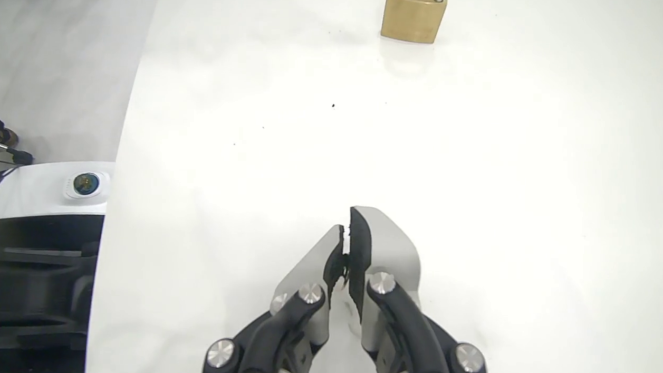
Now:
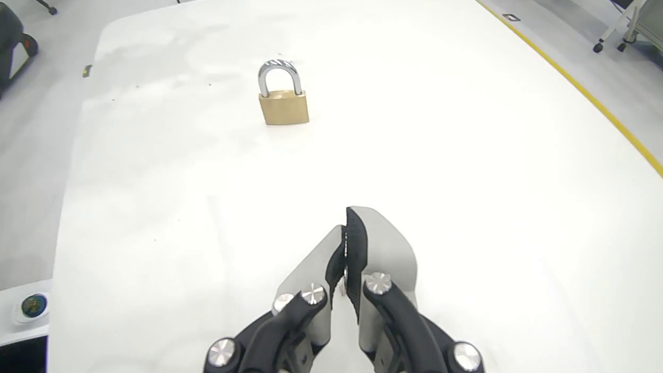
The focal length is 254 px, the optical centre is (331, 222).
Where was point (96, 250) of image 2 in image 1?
[162, 135]
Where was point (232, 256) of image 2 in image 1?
[314, 183]
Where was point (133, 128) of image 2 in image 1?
[220, 2]
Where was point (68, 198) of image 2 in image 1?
[136, 68]
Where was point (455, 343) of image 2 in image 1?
on the gripper
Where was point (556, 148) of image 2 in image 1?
out of view
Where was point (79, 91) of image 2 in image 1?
out of view
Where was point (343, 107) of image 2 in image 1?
[478, 37]
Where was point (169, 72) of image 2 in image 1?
out of view
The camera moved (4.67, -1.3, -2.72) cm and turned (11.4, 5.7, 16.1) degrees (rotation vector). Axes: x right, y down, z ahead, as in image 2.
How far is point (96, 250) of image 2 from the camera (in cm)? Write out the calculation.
Match in image 1: (162, 135)
Lens distortion: too large to triangulate
Depth by eye ≈ 19.7 cm
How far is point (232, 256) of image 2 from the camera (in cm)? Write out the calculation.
Match in image 1: (314, 183)
Lens distortion: small
Without the rotation = (314, 183) rotated by (-11.4, -5.7, -16.1) degrees = (286, 243)
Parallax in x = 286 - 232 = 54 px
Pixels from centre = 286 - 331 = -45 px
Depth = (focal length · move right - pixels from centre · move ahead) / parallax = (254 · 4.67 - (-45) · (-2.72)) / 54 = (1186.18 - 122.4) / 54 = 1063.78 / 54 = 19.7 cm
